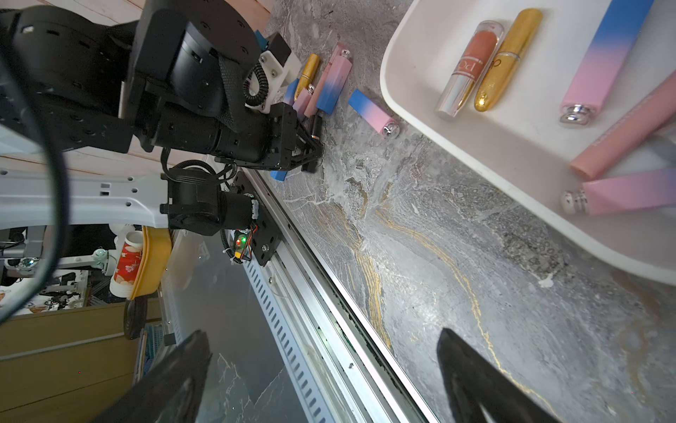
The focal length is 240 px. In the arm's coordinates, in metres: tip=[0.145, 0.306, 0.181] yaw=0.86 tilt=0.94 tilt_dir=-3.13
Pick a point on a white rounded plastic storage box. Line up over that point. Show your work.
White rounded plastic storage box: pixel (512, 143)
Where the gripper would land: (451, 296)
Error right in the picture ~ 0.058 m
Error up in the picture ~ 0.120 m
Picture right, in the arm's axes = (cos(yaw), sin(yaw)) = (cos(0.86), sin(0.86)) = (0.652, 0.758)
Picture up, in the arm's axes = (-sin(yaw), cos(yaw)) = (-0.758, 0.652)
Move = error right * picture right + error up * picture up = 0.058 * (0.652, 0.758) + 0.120 * (-0.758, 0.652) = (-0.053, 0.122) m
Goal = tip + move = (0.145, 0.306) + (-0.053, 0.122) = (0.092, 0.428) m
Distance to move = sqrt((-0.053)**2 + 0.122**2) = 0.133 m
Lined up to begin with (within 0.02 m)? 0.133 >= 0.02, so no
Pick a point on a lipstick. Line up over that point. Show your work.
Lipstick: pixel (484, 41)
Where the gripper would land: (451, 296)
Error right in the picture ~ 0.049 m
Error up in the picture ~ 0.203 m
Picture right, in the arm's axes = (cos(yaw), sin(yaw)) = (cos(0.86), sin(0.86)) = (0.652, 0.758)
Picture up, in the arm's axes = (-sin(yaw), cos(yaw)) = (-0.758, 0.652)
Move = error right * picture right + error up * picture up = 0.049 * (0.652, 0.758) + 0.203 * (-0.758, 0.652) = (-0.122, 0.169) m
Goal = tip + move = (0.145, 0.306) + (-0.122, 0.169) = (0.023, 0.475) m
Distance to move = sqrt((-0.122)**2 + 0.169**2) = 0.208 m
Lined up to begin with (within 0.02 m)? 0.208 >= 0.02, so no
